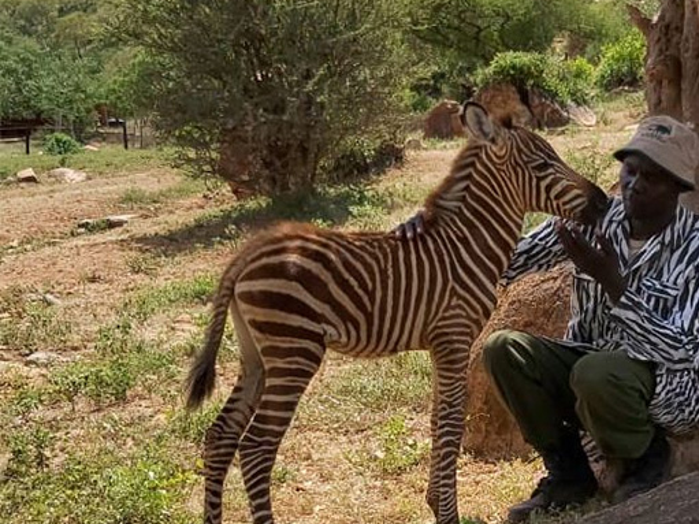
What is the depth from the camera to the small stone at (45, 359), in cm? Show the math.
Opposite edges: (25, 358), (60, 358)
Real size parallel to the image plane ≈ 26.5 cm
Size in pixels = 60 - 25 = 35 px
Focal length ≈ 1020 px
Depth = focal length · real size / size in pixels = 1020 · 26.5 / 35 = 772.3 cm
